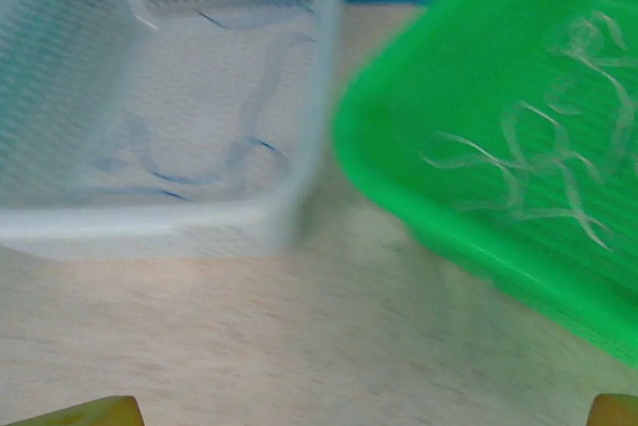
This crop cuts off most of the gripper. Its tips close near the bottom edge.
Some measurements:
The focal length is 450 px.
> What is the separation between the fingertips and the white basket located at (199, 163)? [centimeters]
31.2
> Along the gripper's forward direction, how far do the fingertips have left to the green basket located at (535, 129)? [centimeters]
27.5
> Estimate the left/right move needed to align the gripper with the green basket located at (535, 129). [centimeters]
13.3 to the right
